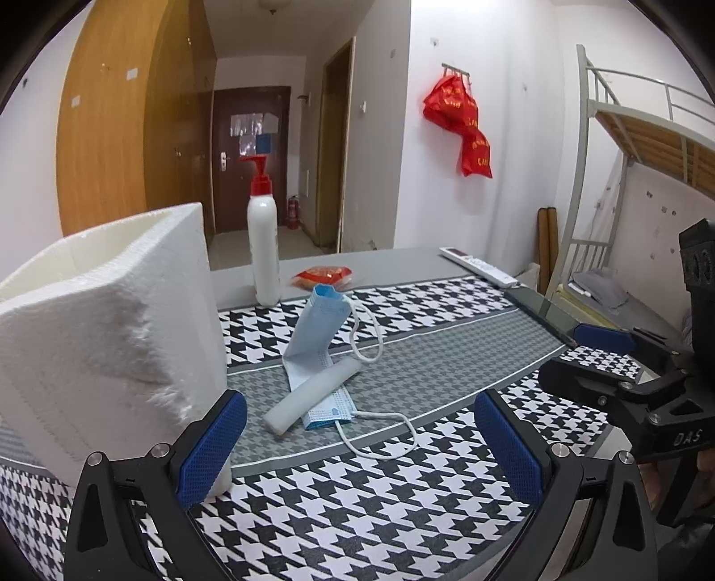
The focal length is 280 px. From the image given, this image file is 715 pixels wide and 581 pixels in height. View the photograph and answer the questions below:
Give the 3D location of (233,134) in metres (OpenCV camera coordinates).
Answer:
(-1.655, -2.306, 2.772)

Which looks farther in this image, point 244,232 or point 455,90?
point 244,232

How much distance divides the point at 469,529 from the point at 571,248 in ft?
5.28

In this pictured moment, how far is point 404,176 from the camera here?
1281 millimetres

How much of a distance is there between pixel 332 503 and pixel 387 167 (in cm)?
153.7

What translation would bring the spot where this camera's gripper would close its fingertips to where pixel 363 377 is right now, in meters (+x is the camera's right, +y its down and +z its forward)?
(0.003, 0.030, 0.130)

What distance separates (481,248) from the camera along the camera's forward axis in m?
1.73

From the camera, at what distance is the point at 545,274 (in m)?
1.94

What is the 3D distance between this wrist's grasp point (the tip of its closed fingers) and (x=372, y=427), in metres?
0.10

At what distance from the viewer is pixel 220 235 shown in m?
3.32

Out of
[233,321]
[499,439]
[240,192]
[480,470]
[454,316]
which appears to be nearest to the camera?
[499,439]

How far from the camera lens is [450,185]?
1.40 m

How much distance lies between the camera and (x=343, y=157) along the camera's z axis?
1.96m

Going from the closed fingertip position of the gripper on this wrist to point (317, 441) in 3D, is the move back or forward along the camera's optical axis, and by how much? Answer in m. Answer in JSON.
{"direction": "forward", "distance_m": 0.065}

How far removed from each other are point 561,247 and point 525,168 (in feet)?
2.78

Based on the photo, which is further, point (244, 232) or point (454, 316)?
point (244, 232)

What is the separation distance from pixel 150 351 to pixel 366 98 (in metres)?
1.93

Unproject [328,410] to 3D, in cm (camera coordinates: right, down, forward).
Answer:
(-2.6, 8.2, 21.5)

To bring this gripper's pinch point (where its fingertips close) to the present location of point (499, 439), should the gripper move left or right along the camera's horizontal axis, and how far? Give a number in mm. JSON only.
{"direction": "right", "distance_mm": 51}

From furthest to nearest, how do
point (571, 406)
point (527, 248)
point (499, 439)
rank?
point (527, 248) > point (571, 406) > point (499, 439)

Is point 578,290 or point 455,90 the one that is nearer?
point 455,90

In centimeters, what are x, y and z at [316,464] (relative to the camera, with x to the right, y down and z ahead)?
(-3.2, 11.3, 17.8)

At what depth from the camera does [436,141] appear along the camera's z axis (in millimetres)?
1229

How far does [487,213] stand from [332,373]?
5.775 ft

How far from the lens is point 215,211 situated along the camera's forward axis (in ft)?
10.52

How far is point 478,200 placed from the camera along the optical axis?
1.52 m

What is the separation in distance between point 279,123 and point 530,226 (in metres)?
3.25
